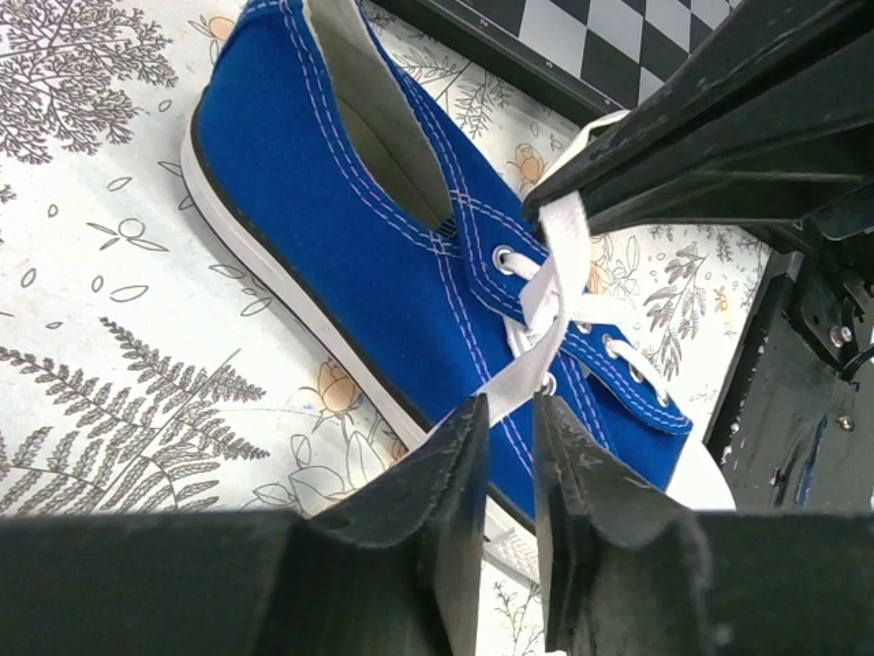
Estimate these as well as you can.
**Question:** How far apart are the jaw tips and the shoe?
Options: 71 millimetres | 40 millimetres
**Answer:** 71 millimetres

